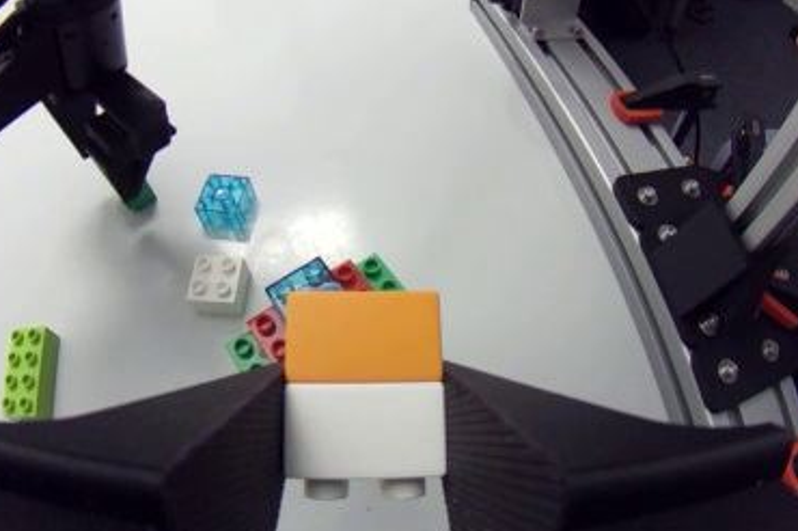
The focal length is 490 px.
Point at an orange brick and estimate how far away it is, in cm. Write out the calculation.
Pixel: (363, 333)
Edges: (287, 336), (438, 336)
Size in pixels = 438 - 287 = 151 px
Actual size ≈ 3.0 cm
Depth = focal length × actual size / size in pixels = 490 × 3.0 / 151 = 9.7 cm
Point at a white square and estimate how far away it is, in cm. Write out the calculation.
Pixel: (218, 286)
Edges: (213, 314), (223, 255)
Size in pixels = √((223 - 213)² + (314 - 255)²) = 60 px
Actual size ≈ 3.6 cm
Depth = focal length × actual size / size in pixels = 490 × 3.6 / 60 = 29.4 cm
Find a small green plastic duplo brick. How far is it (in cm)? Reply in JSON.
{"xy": [31, 357], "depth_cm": 26.0}
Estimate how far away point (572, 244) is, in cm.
30.5
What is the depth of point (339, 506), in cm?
22.9
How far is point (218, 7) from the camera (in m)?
0.498
